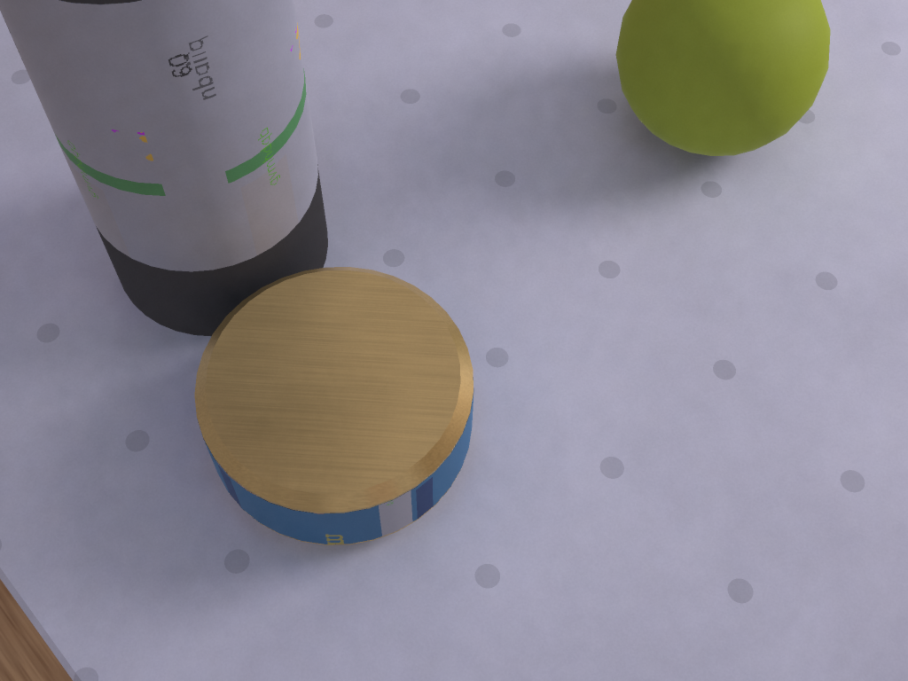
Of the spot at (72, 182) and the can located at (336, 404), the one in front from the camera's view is the can located at (336, 404).
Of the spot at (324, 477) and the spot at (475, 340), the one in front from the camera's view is the spot at (324, 477).
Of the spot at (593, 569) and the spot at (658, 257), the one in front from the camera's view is the spot at (593, 569).
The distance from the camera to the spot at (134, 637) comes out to 33.9 cm.
